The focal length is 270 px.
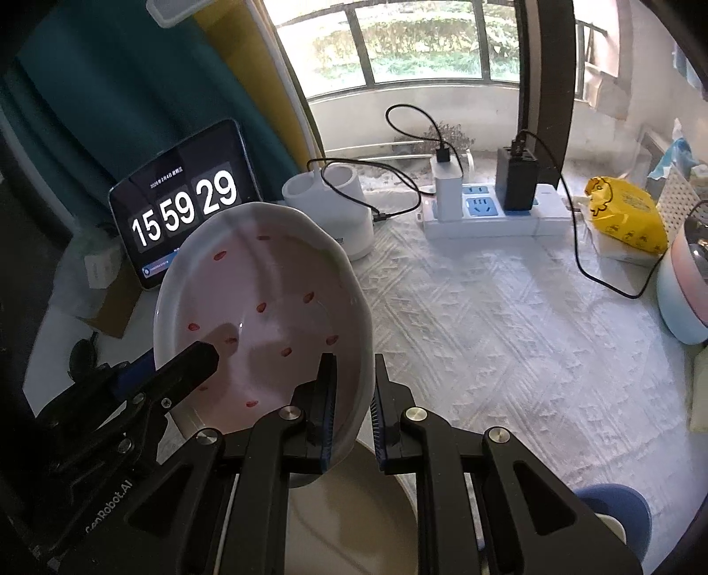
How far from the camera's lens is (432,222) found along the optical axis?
0.28 m

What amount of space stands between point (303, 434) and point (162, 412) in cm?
7.3

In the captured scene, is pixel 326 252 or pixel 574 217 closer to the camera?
pixel 326 252

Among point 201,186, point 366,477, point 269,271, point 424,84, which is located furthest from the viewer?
point 424,84

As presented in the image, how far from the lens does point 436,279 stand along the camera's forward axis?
0.27 meters

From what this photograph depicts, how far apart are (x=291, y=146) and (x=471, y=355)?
0.31m

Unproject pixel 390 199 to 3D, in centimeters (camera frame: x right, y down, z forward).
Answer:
(5.4, -11.8, 34.4)

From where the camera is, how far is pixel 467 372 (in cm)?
21.0

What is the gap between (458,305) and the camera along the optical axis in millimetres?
246

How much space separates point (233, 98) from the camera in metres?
0.23

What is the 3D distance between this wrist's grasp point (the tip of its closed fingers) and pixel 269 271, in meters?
0.06

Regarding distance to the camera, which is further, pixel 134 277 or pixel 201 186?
pixel 134 277

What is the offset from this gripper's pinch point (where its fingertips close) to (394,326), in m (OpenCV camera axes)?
(0.041, -0.002, 0.123)

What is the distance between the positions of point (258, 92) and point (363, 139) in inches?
62.28

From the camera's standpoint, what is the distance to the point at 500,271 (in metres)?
0.25

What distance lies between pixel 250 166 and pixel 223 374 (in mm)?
260

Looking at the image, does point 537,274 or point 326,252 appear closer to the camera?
point 326,252

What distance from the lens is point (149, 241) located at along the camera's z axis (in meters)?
0.32

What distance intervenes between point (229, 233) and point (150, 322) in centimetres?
33.3

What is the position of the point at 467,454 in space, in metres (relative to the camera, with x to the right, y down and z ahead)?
(0.034, 0.049, 0.064)

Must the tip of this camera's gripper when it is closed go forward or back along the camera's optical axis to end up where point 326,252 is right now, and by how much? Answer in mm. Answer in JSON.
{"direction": "back", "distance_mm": 26}

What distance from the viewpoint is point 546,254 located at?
0.25 m

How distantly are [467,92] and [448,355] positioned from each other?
1.72 metres

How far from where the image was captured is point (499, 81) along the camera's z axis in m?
1.16

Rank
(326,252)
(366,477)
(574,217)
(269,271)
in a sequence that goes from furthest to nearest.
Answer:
(574,217) > (366,477) > (269,271) > (326,252)

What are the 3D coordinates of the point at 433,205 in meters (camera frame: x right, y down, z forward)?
(0.096, -0.097, 0.295)

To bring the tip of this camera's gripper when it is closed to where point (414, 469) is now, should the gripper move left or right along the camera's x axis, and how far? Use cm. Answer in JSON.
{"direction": "right", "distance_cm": 1.8}
